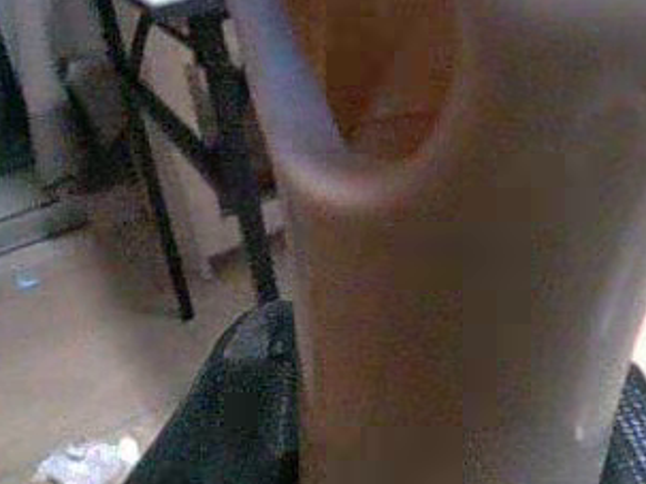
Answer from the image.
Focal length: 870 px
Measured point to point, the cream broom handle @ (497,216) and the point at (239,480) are 0.025 meters apart.
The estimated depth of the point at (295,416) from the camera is 0.062 meters.
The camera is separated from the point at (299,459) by 0.061 meters.
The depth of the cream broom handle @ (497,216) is 0.055 meters.
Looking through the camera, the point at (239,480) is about 0.060 meters away.
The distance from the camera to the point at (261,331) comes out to 0.073 meters.
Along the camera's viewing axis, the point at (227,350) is 0.072 meters out.
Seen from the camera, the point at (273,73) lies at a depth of 0.062 meters.
